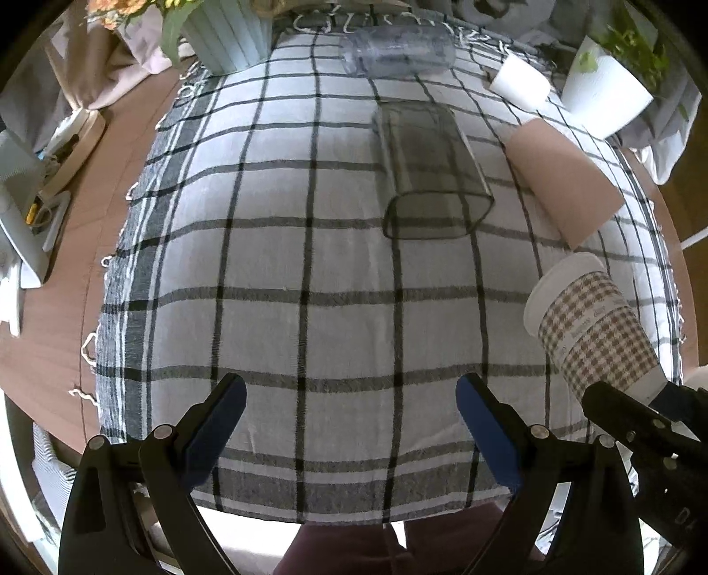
depth of the checked cloth at pixel (x=274, y=265) Answer: 175 mm.
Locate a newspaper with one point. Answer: Not visible.
